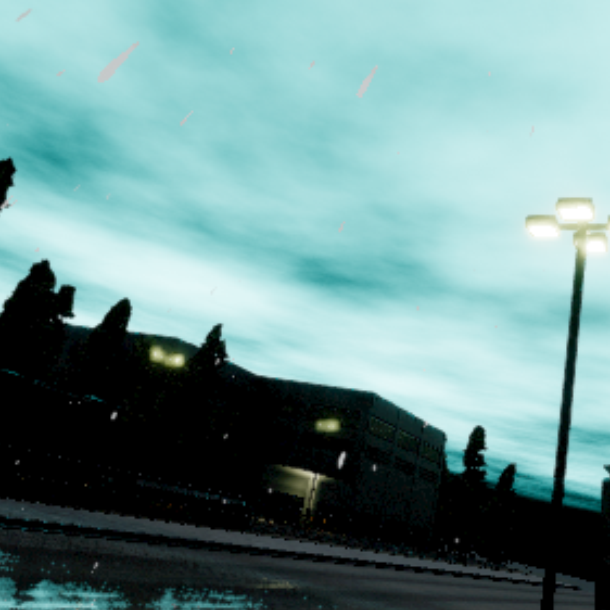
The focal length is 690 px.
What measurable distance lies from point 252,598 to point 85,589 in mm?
6449

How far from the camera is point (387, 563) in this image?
49.5 m

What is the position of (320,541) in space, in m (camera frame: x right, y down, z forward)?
(1.29, 17.61, 55.23)

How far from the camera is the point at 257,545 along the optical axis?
38087 mm

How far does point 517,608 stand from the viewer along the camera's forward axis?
42271 mm

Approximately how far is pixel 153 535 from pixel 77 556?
8740 mm

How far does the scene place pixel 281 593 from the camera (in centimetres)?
2481

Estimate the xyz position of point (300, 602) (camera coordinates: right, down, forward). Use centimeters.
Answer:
(-8, 950, 2391)

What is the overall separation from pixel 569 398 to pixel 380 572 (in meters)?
33.6

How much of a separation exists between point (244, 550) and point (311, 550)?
9747 mm

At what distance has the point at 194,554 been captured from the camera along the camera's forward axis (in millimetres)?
29890

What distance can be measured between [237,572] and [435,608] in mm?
9641

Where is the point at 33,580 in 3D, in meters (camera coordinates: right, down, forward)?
(-6.17, 6.20, 17.01)

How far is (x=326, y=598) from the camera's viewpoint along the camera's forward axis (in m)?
26.6

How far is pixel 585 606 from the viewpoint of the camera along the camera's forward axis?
60809 millimetres

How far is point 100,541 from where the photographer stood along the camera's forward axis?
26768 millimetres

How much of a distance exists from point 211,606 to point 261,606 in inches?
94.7

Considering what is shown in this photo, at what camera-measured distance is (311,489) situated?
69.2 metres
